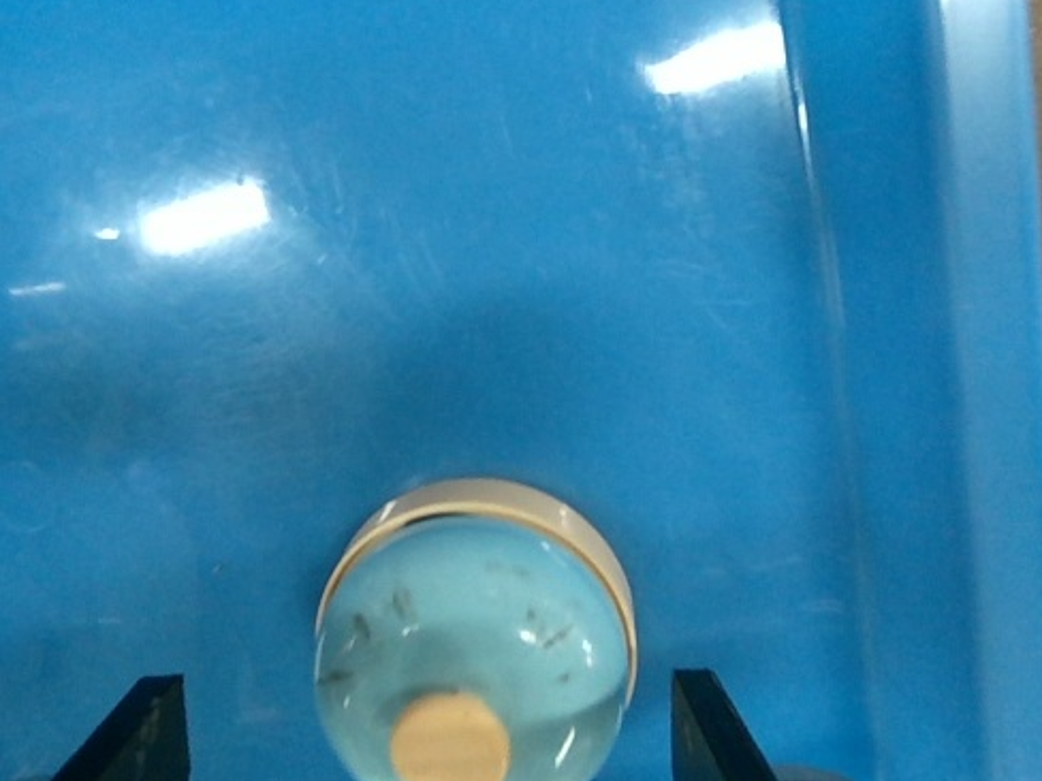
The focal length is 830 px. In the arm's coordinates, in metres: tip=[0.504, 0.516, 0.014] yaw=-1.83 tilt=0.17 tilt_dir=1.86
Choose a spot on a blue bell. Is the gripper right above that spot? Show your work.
Blue bell: pixel (475, 658)
Going straight down, the gripper lands at: (428, 687)
Gap right in the image ~ 0.012 m
Gap up in the image ~ 0.019 m
Image right, in the arm's axes = (cos(yaw), sin(yaw)) = (cos(-1.83), sin(-1.83)) = (-0.256, -0.967)
Image up, in the arm's axes = (-sin(yaw), cos(yaw)) = (0.967, -0.256)
Move = gap right * image right + gap up * image up = 0.012 * (-0.256, -0.967) + 0.019 * (0.967, -0.256) = (0.015, -0.016) m
New position = tip + move = (0.504, 0.516) + (0.015, -0.016) = (0.519, 0.500) m
Distance to move = sqrt(0.015**2 + (-0.016)**2) = 0.022 m
Lined up (within 0.02 m)? 0.022 >= 0.02, so no
